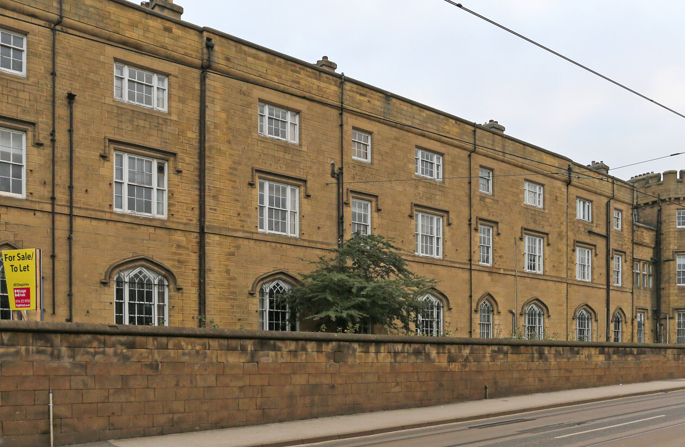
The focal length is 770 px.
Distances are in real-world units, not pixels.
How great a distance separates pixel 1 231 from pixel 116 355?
650 cm

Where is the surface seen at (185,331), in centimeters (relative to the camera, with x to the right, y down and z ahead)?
(-344, 236, 1713)

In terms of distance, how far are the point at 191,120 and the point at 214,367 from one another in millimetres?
9871

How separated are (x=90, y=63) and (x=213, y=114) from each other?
424 cm

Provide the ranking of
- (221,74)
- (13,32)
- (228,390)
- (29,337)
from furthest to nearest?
(221,74) → (13,32) → (228,390) → (29,337)

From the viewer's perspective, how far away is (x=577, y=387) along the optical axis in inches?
1138

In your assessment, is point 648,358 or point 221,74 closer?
point 221,74

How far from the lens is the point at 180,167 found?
79.8 feet

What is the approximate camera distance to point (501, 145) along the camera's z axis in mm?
37085

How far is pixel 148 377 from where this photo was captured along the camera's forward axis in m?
16.6

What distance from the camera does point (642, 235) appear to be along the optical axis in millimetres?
49484

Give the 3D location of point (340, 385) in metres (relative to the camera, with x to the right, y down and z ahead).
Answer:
(-0.03, 4.23, 20.27)

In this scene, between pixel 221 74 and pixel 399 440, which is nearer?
pixel 399 440

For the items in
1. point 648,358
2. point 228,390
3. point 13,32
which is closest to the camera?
point 228,390

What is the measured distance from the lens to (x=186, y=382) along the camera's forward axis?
56.3 ft

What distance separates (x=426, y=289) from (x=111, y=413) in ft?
45.2

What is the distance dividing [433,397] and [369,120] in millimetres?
12326

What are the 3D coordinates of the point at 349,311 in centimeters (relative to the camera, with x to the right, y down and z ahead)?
(22, 281, 2466)

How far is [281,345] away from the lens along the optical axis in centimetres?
1904

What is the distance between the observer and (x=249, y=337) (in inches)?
724

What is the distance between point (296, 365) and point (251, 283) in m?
6.90

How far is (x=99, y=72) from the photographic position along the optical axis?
22760 mm

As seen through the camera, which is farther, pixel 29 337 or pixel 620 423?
pixel 620 423
